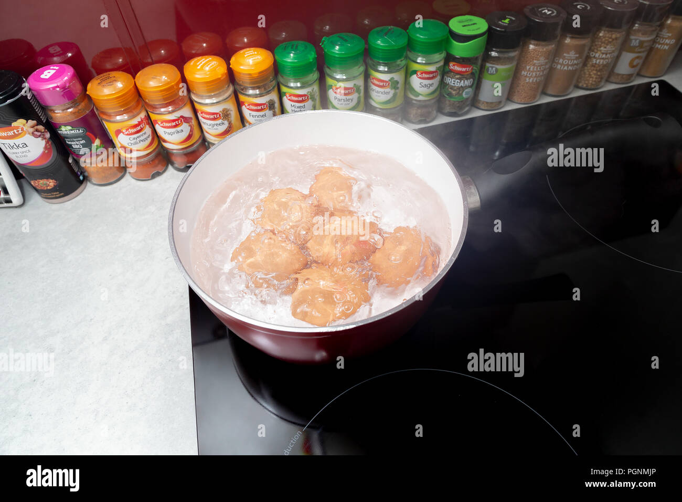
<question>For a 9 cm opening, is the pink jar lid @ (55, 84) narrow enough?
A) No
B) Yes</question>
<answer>B</answer>
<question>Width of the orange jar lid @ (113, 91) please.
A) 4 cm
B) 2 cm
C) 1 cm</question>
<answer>A</answer>
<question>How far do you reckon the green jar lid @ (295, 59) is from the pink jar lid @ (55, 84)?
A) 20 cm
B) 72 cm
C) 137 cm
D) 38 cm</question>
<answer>A</answer>
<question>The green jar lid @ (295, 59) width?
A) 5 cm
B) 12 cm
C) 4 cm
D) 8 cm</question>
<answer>C</answer>
